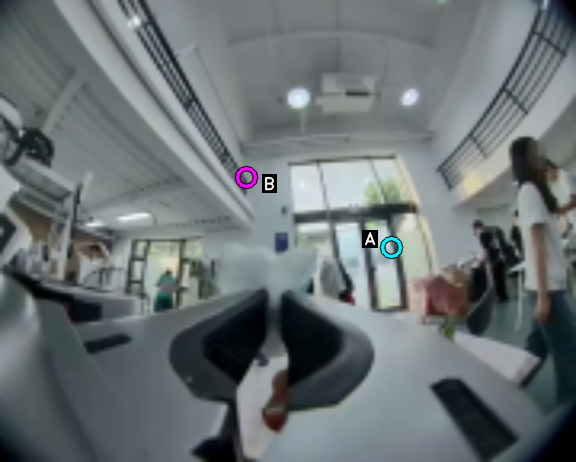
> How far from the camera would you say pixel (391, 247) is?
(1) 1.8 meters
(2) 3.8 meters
(2)
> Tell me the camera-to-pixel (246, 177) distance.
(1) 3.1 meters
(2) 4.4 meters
(2)
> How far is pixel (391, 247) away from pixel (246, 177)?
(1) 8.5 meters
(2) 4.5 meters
(2)
